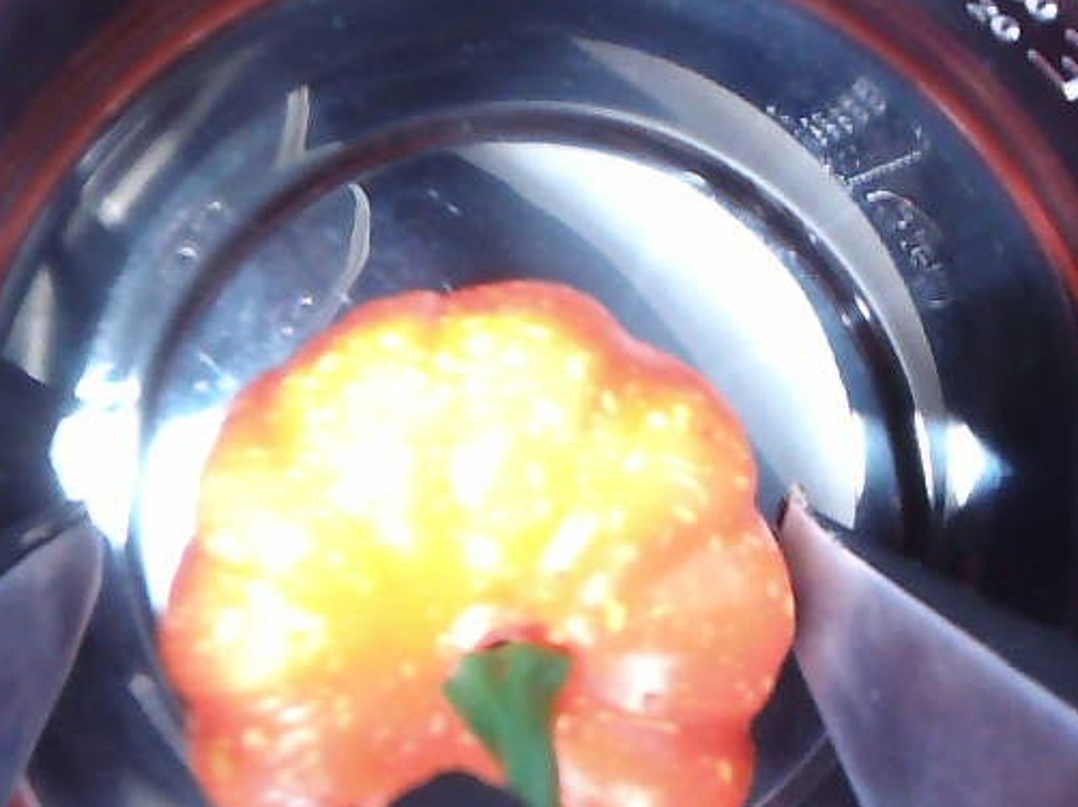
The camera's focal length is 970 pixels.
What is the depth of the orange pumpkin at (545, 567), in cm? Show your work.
True span ≈ 6.5 cm
Opposite edges: (177, 567), (787, 567)
Apparent span = 787 − 177 = 610 px
Depth = focal length × true span ÷ apparent span = 970 × 6.5 ÷ 610 = 10.3 cm
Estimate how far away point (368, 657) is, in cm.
9.9
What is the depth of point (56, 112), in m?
0.124
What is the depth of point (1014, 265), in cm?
13.6
